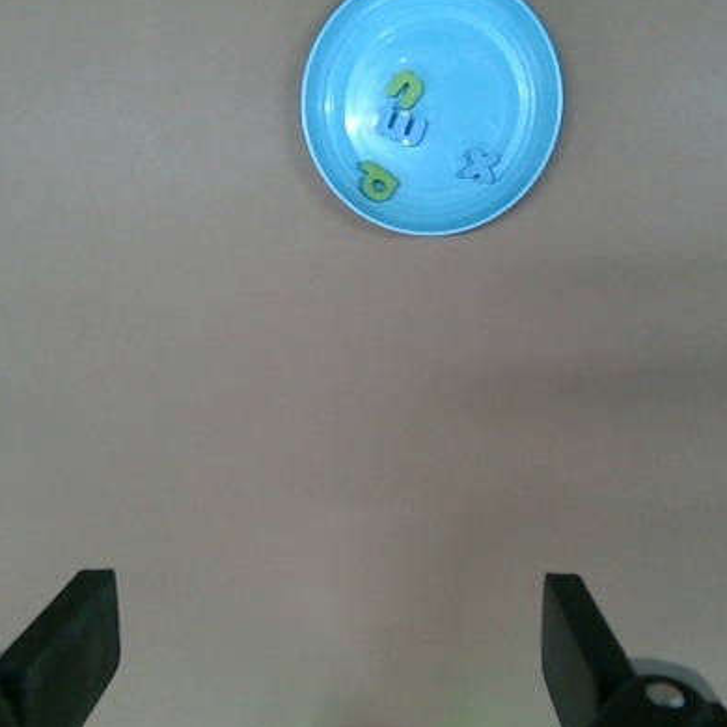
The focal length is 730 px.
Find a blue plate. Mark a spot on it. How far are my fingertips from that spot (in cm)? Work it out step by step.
Where the fingertips would meet: at (329, 615), depth ≈ 16.4 cm
Blue plate: at (498, 71), depth ≈ 56.3 cm
Ahead = object depth - fingertip depth = 56.3 - 16.4 = 39.9 cm
Right of the fingertips ≈ 10.7 cm
Down from the fingertips ≈ -27.3 cm
Total distance = √(ahead² + right² + down²) = √(39.9² + 10.7² + (-27.3)²) = 49.5 cm
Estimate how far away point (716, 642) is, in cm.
66.5
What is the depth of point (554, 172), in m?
0.583
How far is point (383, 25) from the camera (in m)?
0.555
